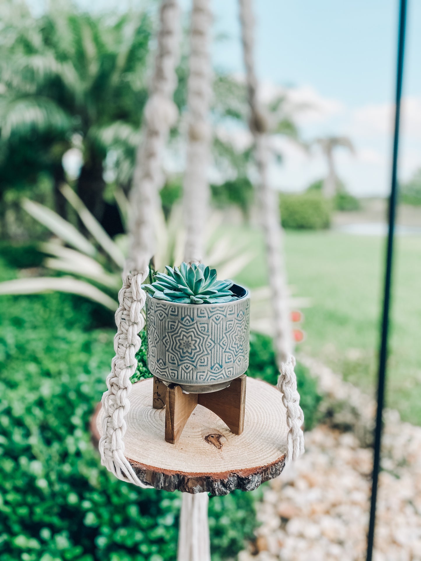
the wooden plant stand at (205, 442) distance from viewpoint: 68.5 cm.
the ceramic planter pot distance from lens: 66.4 cm.
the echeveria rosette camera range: 68.9 cm.
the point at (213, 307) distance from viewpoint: 66.5 cm.
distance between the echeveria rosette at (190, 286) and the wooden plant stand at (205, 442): 18.6 cm.
